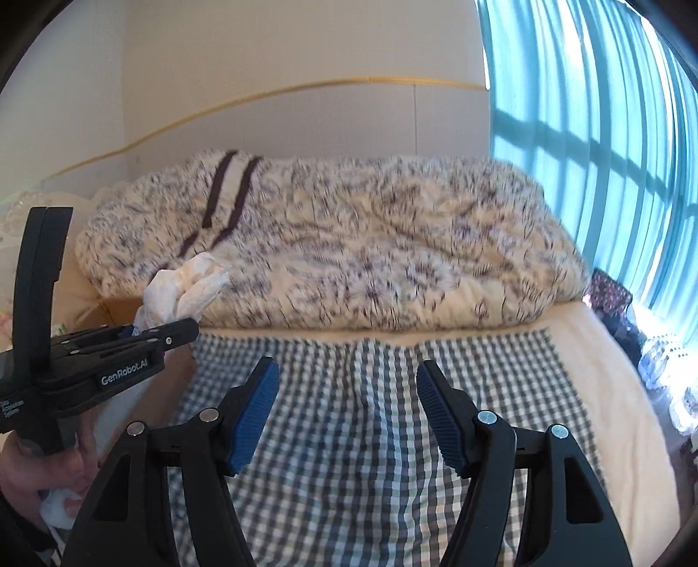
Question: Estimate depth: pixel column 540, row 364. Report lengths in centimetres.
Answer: ~33.7cm.

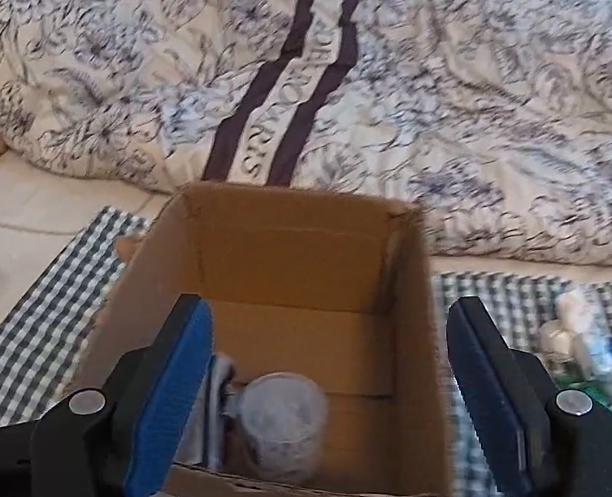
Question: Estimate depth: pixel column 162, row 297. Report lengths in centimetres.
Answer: ~41.3cm.

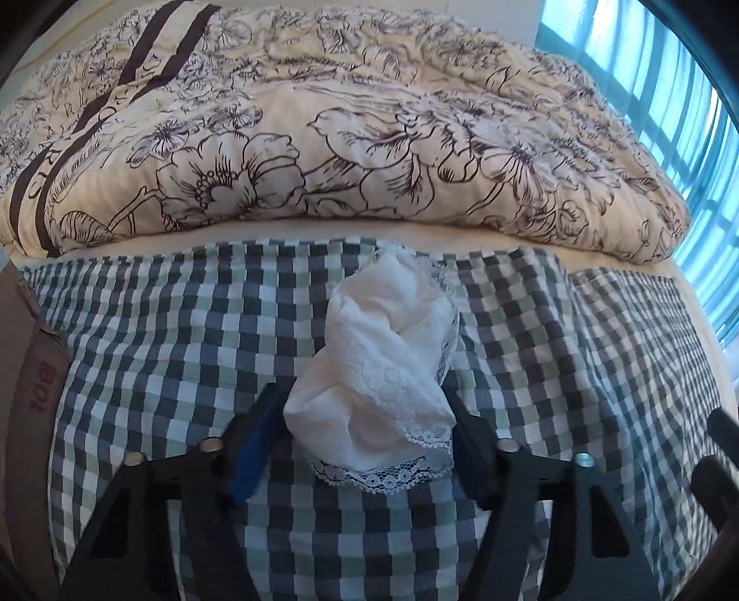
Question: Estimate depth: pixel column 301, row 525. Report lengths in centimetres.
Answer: ~8.3cm.

